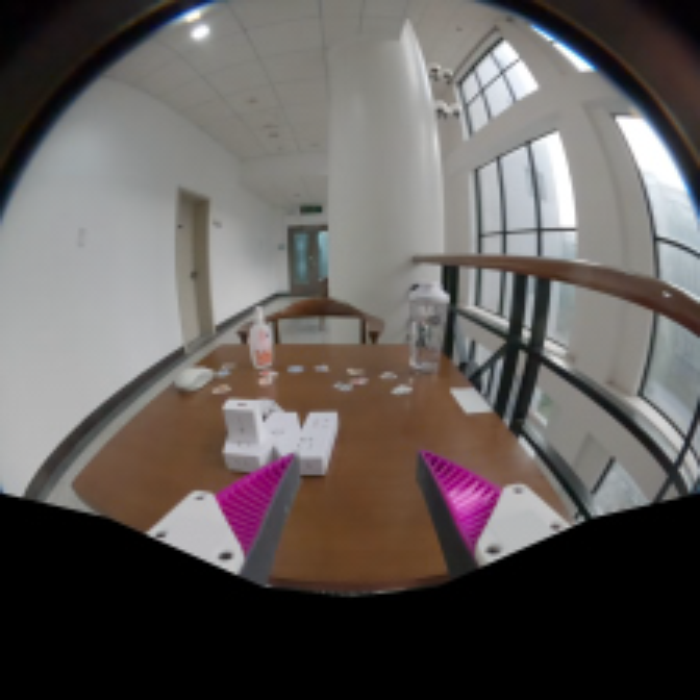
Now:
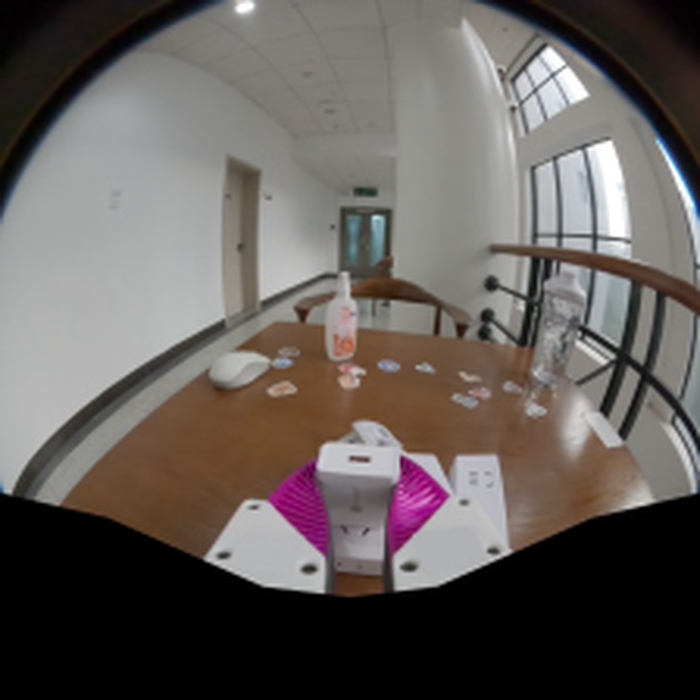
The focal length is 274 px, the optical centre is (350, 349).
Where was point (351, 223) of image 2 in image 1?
[299, 241]
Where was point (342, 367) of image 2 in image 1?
[262, 372]
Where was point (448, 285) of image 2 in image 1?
[376, 298]
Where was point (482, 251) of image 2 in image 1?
[406, 262]
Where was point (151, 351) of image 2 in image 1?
[121, 380]
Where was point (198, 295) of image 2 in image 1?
[158, 324]
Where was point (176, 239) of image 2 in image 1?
[135, 272]
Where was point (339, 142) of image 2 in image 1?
[283, 163]
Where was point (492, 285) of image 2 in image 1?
hidden
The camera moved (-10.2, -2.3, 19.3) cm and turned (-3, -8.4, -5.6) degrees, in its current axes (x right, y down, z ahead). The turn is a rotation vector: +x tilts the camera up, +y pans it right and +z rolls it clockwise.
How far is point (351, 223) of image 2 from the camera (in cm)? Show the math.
Same point in image 1: (299, 241)
Lens distortion: too large to triangulate
Estimated depth ≈ 677.4 cm
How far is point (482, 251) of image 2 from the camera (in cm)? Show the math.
Same point in image 1: (406, 262)
Lens distortion: too large to triangulate
Estimated depth ≈ 128.7 cm
